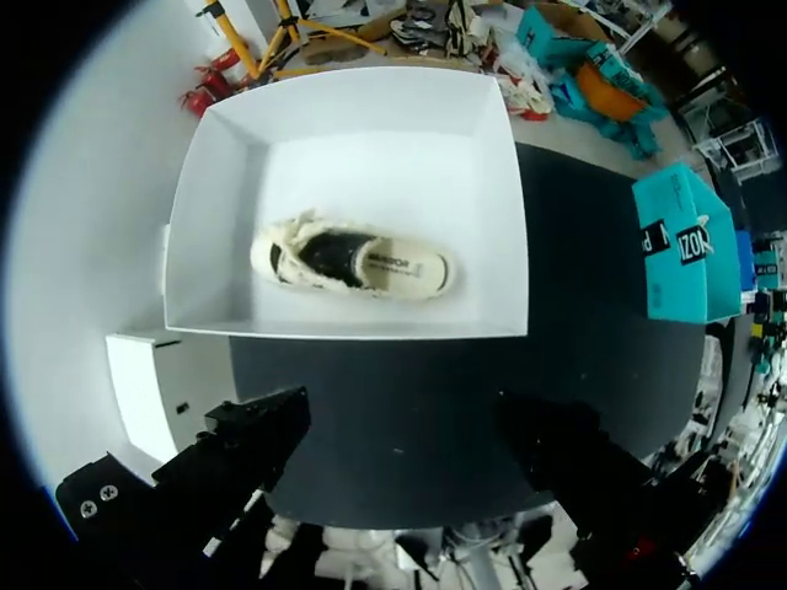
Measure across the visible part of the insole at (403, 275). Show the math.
Actual size: about 6.5 cm
Edge pixels: (398, 294), (413, 243)
Apparent size = sqrt((413 - 398)^2 + (294 - 243)^2) = 53 px
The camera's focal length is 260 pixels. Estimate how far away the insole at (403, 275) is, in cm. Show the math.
Distance = focal length * actual size / apparent size = 260 * 6.5 / 53 = 31.9 cm
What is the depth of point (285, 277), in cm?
27.9
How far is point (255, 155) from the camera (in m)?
0.33
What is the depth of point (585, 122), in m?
1.08
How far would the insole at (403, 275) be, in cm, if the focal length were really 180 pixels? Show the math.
Distance = focal length * actual size / apparent size = 180 * 6.5 / 53 = 22.1 cm
